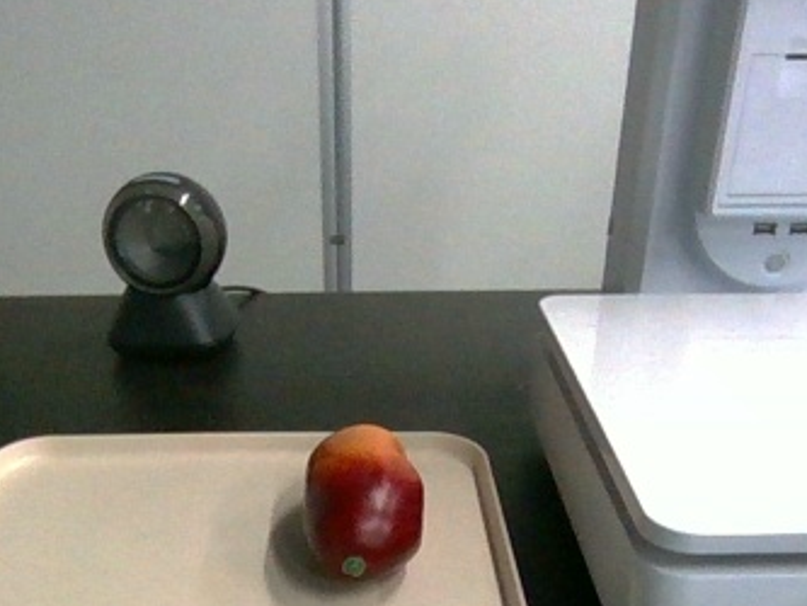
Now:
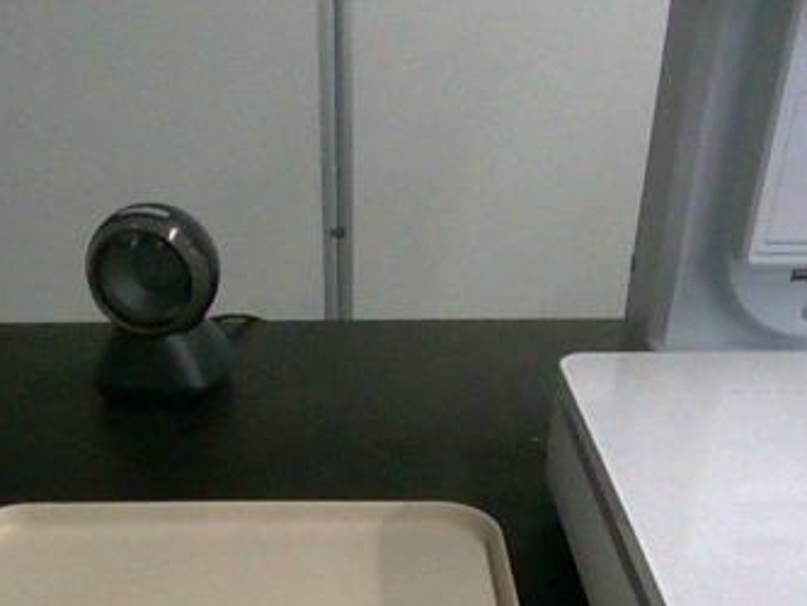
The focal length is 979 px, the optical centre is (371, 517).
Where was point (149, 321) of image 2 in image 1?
[160, 281]
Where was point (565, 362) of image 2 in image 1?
[545, 302]
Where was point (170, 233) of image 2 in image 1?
[182, 199]
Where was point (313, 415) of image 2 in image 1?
[314, 369]
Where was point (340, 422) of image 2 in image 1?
[339, 374]
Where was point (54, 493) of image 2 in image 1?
[74, 431]
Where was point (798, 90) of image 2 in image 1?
[752, 53]
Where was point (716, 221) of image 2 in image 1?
[683, 179]
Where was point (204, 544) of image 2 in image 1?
[214, 469]
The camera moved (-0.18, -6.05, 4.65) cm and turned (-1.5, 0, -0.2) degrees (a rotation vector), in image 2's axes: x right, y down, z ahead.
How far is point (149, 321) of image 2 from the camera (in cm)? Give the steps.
Same point in image 1: (160, 281)
Lens distortion: small
Without the rotation = (160, 281) rotated by (1.5, 0, 0.2) degrees = (159, 253)
Parallax in y = 253 - 321 = -68 px
Pixels from centre = 253 - 517 = -264 px
Depth = (focal length * move down - pixels from centre * move ahead) / parallax = (979 * (-6.05) - (-264) * 4.65) / (-68) = (-5922.95 - (-1227.6)) / (-68) = -4695.35 / (-68) = 69.0 cm
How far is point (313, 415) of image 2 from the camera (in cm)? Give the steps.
Same point in image 1: (314, 369)
Lens distortion: small
Without the rotation = (314, 369) rotated by (1.5, 0, 0.2) degrees = (314, 342)
Parallax in y = 342 - 415 = -73 px
Pixels from centre = 342 - 517 = -175 px
Depth = (focal length * move down - pixels from centre * move ahead) / parallax = (979 * (-6.05) - (-175) * 4.65) / (-73) = (-5922.95 - (-813.75)) / (-73) = -5109.2 / (-73) = 70.0 cm
